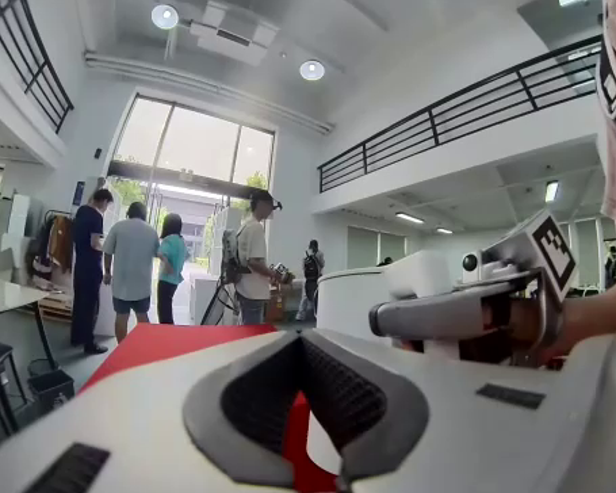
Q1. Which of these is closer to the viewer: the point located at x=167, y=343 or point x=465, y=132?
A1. the point located at x=167, y=343

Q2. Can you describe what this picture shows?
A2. A wide-angle view from a gripper shows several people standing in a bright, high-ceilinged white room with a balcony and a tall window.

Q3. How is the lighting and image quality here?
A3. The room is brightly lit, with the window overexposed and the image a little soft and hazy.

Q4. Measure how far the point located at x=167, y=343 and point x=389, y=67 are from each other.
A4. 4.90 meters

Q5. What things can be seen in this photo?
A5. People, gripper, tall window, black railings, ceiling lights, hanging clothes, backpack, red surface

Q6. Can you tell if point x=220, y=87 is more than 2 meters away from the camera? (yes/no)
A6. yes

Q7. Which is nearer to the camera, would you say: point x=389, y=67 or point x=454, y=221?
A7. point x=389, y=67

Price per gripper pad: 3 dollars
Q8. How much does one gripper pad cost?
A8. 3 dollars

